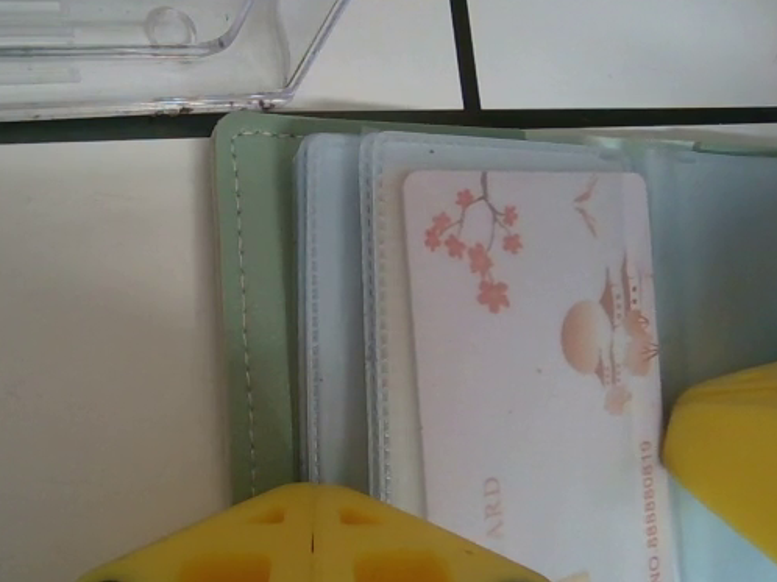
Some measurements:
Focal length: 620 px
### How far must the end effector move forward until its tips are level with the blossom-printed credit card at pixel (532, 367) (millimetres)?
19mm.

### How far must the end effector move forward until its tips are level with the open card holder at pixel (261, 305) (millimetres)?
18mm.

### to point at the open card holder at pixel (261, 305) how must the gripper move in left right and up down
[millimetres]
Left: 8mm; up: 27mm.

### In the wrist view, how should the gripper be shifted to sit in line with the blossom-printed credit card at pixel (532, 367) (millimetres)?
Right: 37mm; up: 14mm.

